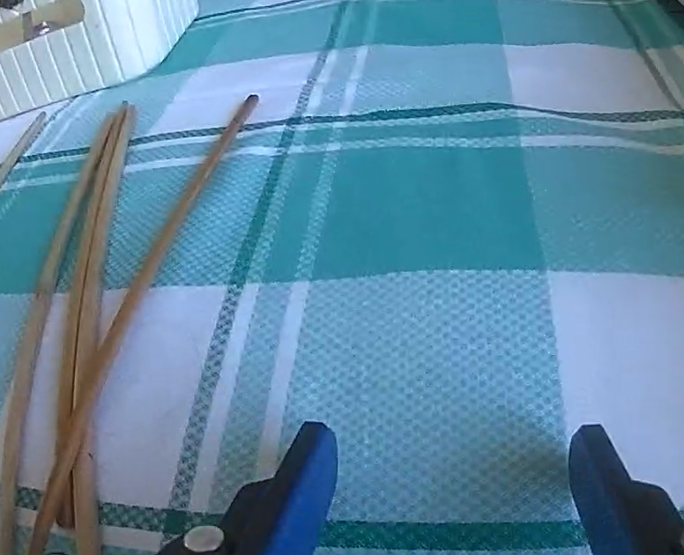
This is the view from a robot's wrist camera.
<question>Which is closer to where the photo was taken from, point (x=511, y=490) or point (x=589, y=15)?</question>
<answer>Point (x=511, y=490).</answer>
<question>Which one is closer up, point (x=328, y=82) or point (x=565, y=94)?</question>
<answer>Point (x=565, y=94).</answer>
<question>Report the depth value at point (x=188, y=30). Give it in cm.</question>
<answer>Approximately 35.2 cm.</answer>
<question>What's the distance from my viewpoint to point (x=247, y=127)? Give it in cm.</question>
<answer>Approximately 24.2 cm.</answer>
<question>How distant is point (x=478, y=432) from point (x=188, y=30)? Give it in cm.</question>
<answer>Approximately 34.4 cm.</answer>
